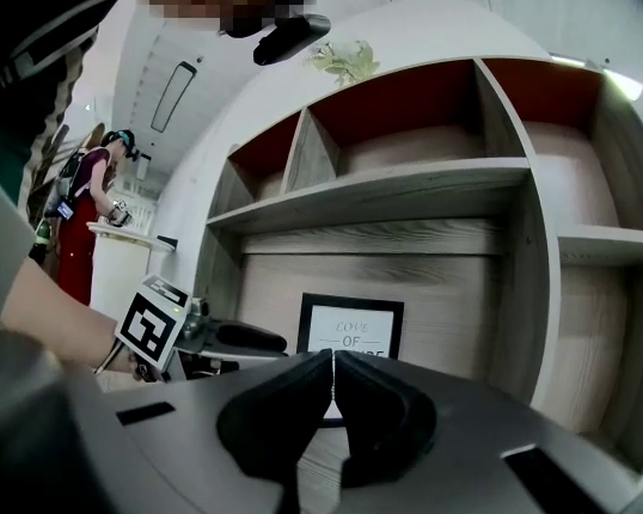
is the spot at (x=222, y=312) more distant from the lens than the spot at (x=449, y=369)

Yes.

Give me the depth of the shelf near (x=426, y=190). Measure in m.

About 0.181 metres.

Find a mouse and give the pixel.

No mouse in view.

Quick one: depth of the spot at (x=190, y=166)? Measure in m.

About 1.594 metres.

